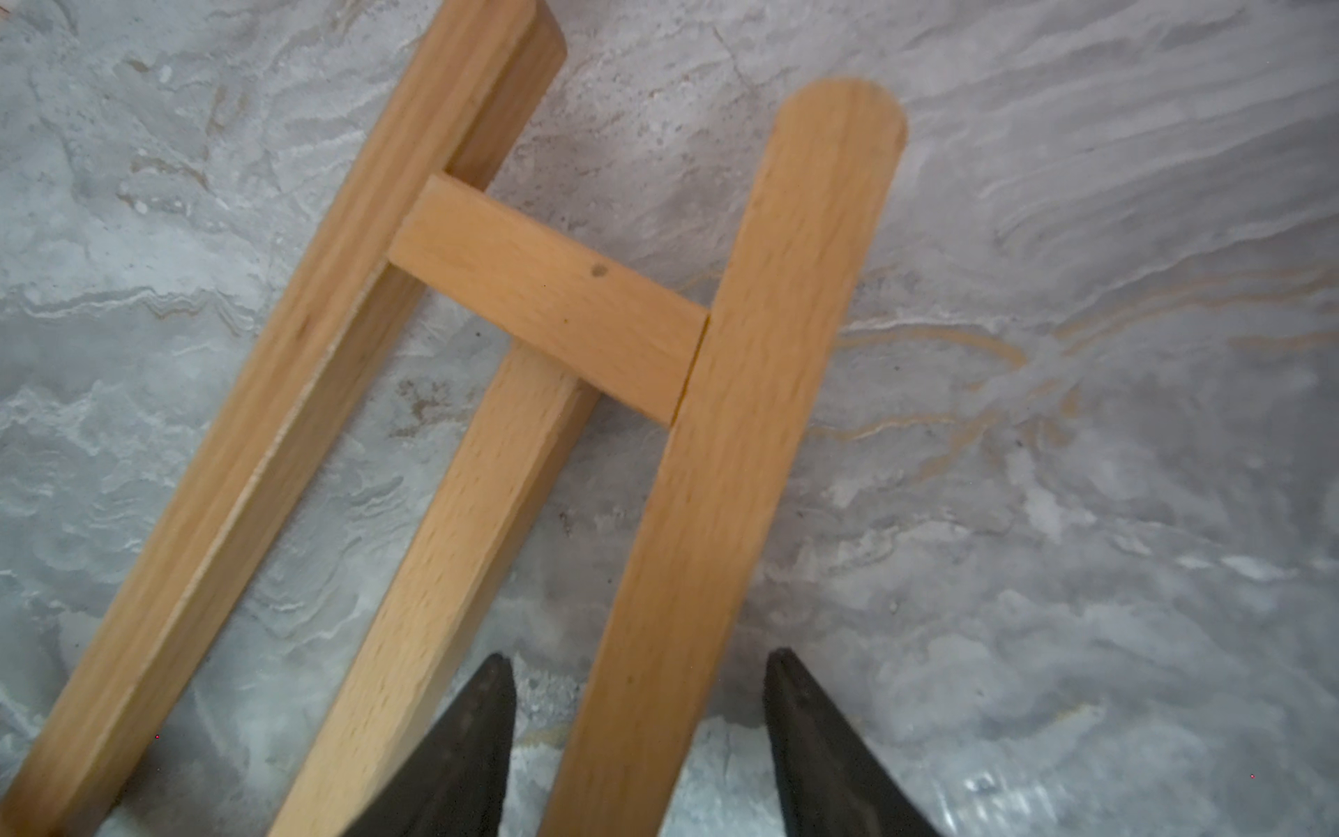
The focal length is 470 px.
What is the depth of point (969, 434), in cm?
9.3
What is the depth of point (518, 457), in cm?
9.8
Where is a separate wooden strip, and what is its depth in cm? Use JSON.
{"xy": [839, 137], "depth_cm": 7.1}
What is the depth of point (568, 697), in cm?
10.9
